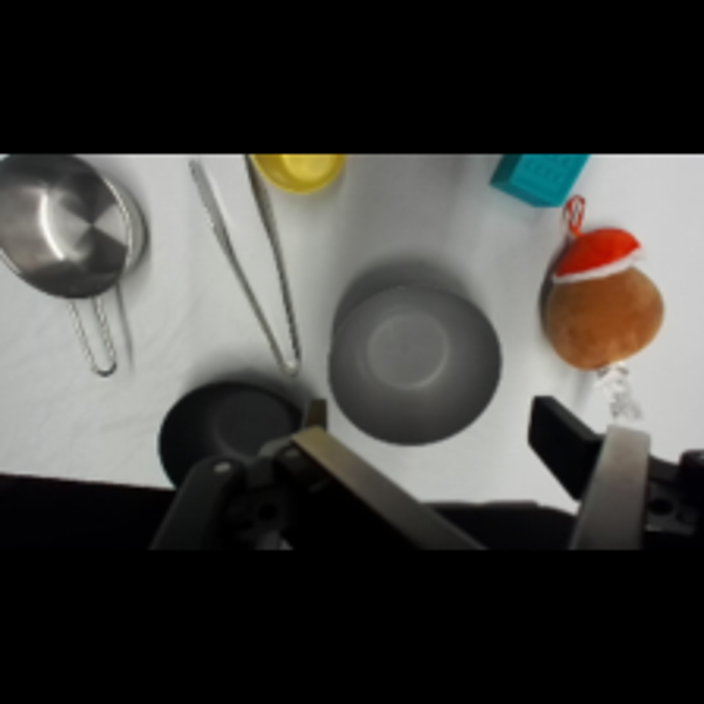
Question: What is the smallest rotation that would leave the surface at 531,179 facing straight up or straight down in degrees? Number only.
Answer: 4

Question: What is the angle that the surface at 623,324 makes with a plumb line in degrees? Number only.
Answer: 79

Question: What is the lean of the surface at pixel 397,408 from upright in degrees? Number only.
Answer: 48

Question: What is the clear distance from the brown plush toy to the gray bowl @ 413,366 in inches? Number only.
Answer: 2

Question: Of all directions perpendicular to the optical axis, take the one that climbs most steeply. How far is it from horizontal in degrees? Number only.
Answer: 19

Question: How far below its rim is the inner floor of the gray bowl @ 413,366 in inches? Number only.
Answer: 2

